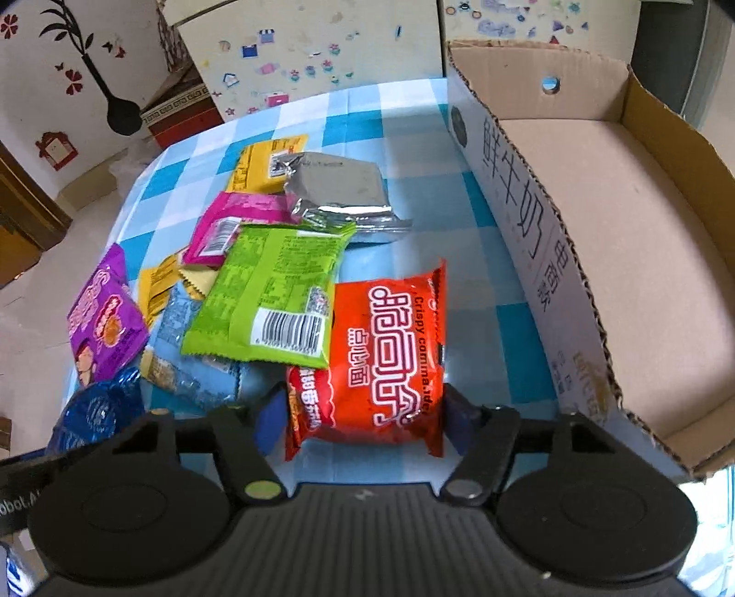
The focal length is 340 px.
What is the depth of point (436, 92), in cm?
29.4
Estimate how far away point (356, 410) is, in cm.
13.4
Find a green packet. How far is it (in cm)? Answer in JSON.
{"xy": [271, 294], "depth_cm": 15.3}
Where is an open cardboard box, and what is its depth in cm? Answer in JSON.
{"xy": [611, 220], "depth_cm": 18.0}
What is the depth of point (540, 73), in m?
0.20
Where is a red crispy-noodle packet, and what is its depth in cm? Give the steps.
Pixel: (386, 358)
Edges: (366, 280), (366, 442)
Size in pixels = 442 - 280 = 162 px
Physical size ≈ 7.3 cm
Depth = focal length · physical size / size in pixels = 340 · 7.3 / 162 = 15.3 cm
